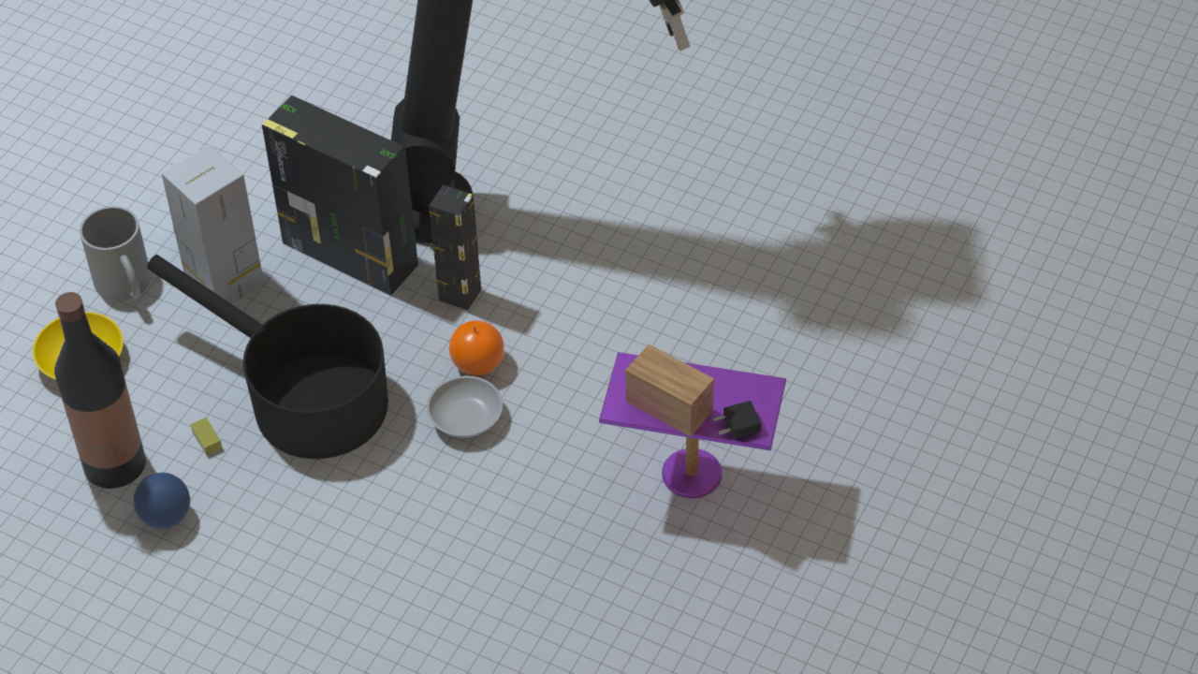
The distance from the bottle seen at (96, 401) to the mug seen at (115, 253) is 0.31 m.
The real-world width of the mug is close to 0.07 m.
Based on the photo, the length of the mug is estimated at 0.12 m.
